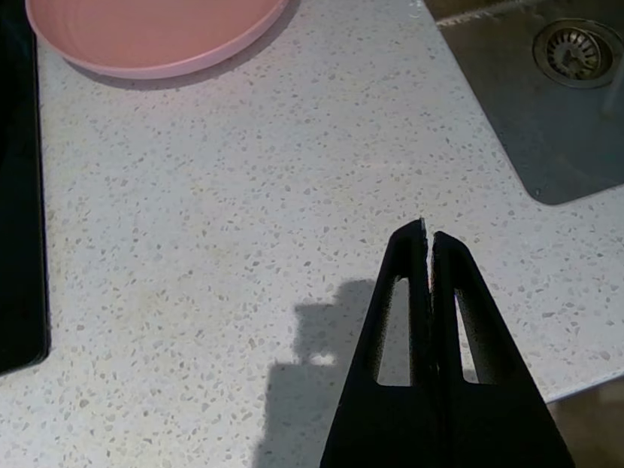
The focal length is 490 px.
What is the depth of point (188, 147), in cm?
32.0
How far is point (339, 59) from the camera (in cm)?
34.6
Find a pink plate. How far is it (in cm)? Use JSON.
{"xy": [139, 31], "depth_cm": 35.8}
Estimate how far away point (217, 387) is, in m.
0.26
